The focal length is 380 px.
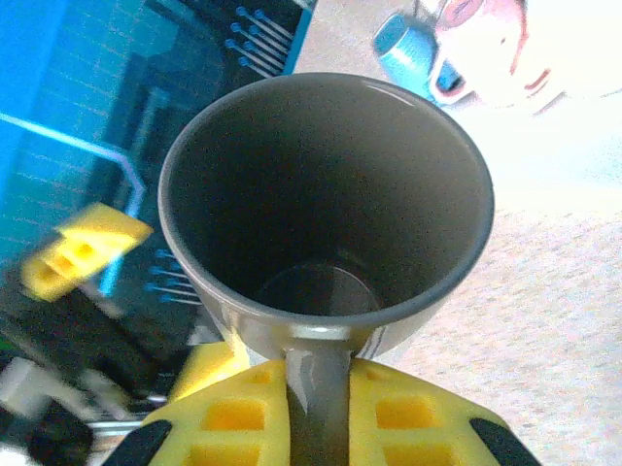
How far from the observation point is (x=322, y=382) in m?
0.077

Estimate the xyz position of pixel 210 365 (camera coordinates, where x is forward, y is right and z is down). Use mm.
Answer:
(248, -67, 84)

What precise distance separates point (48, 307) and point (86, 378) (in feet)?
0.158

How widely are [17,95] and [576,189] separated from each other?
785mm

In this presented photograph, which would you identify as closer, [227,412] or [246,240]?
[227,412]

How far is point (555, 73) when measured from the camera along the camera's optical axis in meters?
0.355

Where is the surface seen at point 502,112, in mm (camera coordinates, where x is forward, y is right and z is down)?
(408, 206, -135)

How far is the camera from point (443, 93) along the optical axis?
44.4cm

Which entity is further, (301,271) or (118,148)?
(118,148)

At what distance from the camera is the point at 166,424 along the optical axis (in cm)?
6.1

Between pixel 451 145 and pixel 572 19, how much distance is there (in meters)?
0.284

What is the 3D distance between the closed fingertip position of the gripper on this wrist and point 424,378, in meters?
0.346

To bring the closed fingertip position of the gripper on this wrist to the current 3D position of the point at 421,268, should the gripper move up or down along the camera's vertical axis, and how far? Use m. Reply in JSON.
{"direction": "up", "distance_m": 0.025}

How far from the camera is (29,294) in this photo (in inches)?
7.89

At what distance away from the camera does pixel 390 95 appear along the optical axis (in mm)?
107

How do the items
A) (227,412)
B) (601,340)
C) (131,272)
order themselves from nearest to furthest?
(227,412) → (601,340) → (131,272)

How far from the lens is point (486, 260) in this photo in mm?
380

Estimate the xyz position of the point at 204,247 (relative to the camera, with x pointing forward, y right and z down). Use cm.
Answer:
(11.5, -3.3, 0.3)

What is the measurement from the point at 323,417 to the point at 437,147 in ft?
0.243

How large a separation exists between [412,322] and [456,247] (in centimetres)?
2.8

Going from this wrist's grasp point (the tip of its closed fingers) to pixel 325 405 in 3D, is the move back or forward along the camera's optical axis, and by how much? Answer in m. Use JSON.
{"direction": "back", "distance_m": 0.018}

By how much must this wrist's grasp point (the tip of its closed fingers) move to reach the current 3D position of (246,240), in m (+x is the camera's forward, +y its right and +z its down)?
(0.050, -0.026, -0.033)

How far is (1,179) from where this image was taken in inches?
24.22

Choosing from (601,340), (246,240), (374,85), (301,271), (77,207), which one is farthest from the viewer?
(77,207)

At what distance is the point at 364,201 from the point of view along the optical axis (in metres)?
0.140

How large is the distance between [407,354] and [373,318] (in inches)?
14.95

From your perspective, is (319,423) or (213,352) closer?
(319,423)
